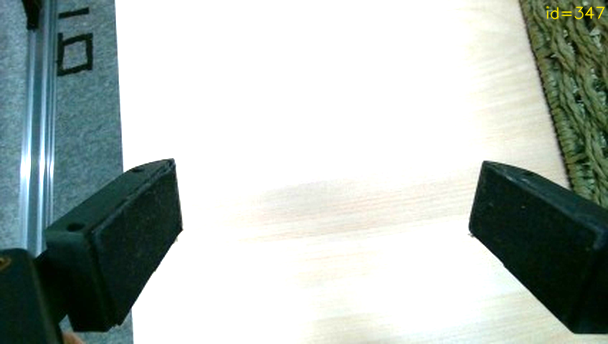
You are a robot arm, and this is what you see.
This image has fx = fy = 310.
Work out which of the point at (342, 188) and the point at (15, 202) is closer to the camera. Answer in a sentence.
Of the point at (342, 188) and the point at (15, 202), the lower depth value goes to the point at (342, 188).
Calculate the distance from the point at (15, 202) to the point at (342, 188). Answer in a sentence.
The Euclidean distance from the point at (15, 202) to the point at (342, 188) measures 98.0 cm.
